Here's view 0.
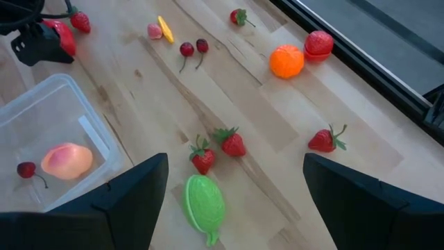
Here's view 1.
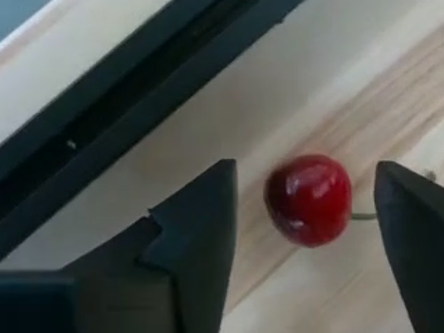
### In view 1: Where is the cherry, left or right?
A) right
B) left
A

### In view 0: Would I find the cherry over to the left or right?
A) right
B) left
B

